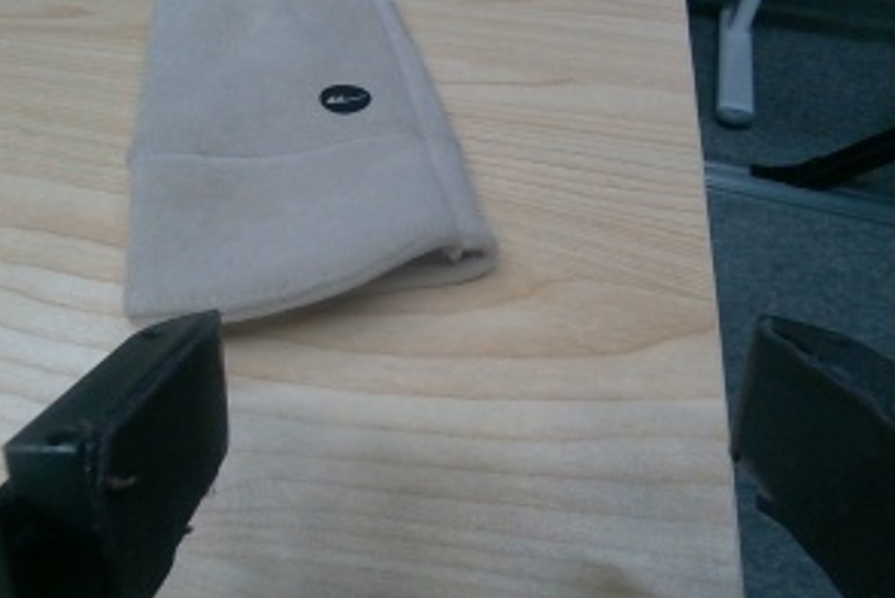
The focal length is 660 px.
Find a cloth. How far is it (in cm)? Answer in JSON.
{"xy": [301, 192], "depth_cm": 16.3}
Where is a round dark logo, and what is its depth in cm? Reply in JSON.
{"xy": [347, 101], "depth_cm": 18.9}
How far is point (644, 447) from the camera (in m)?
0.134
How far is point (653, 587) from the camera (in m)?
0.115
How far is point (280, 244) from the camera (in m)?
0.152
